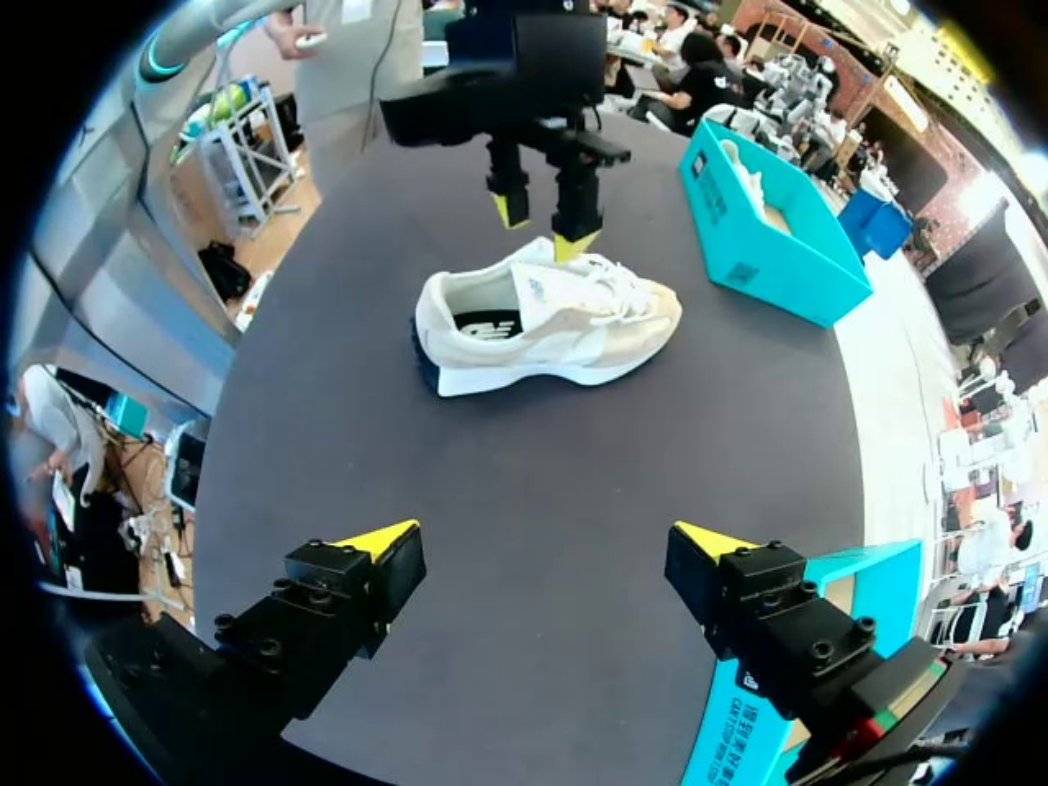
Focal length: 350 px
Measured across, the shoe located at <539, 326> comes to 5 inches.
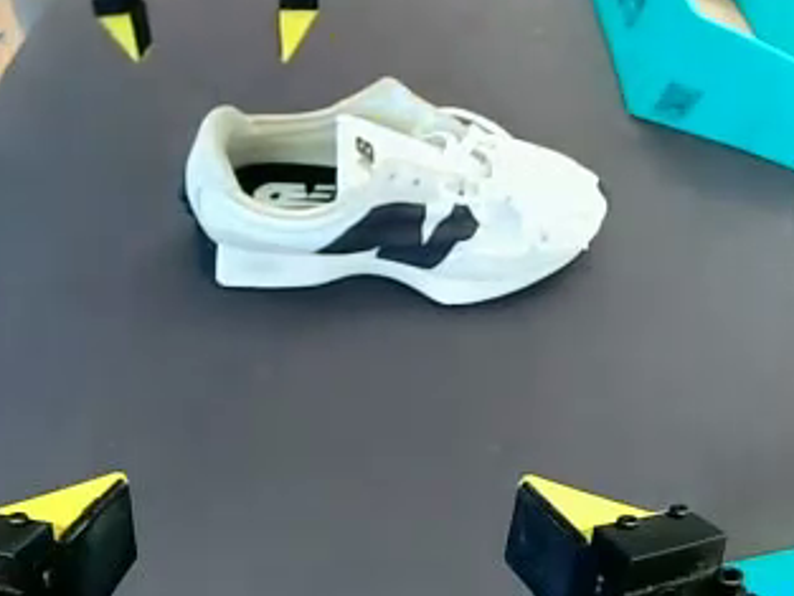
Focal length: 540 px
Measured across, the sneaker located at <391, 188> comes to 5 inches.
